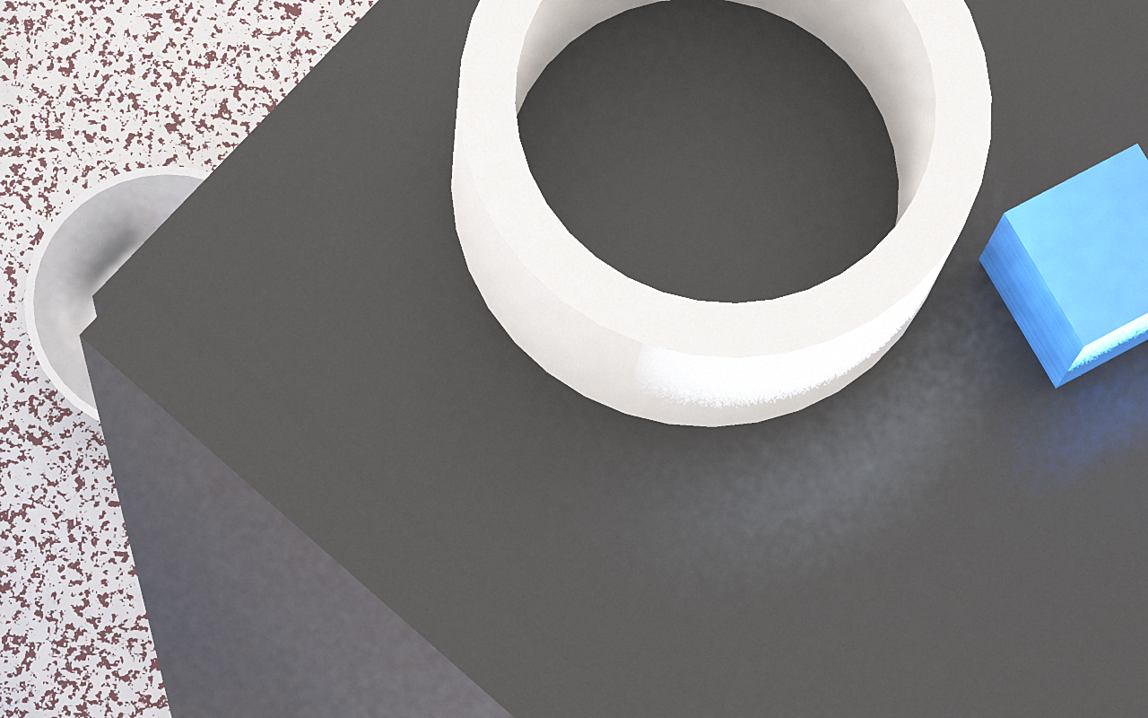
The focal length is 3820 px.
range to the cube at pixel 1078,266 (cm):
70.2
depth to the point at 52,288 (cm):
129.8
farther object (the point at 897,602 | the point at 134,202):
point at 134,202
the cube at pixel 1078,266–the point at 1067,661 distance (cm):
7.4
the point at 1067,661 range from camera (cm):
71.1
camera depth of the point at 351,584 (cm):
71.6
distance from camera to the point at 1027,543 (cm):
71.7
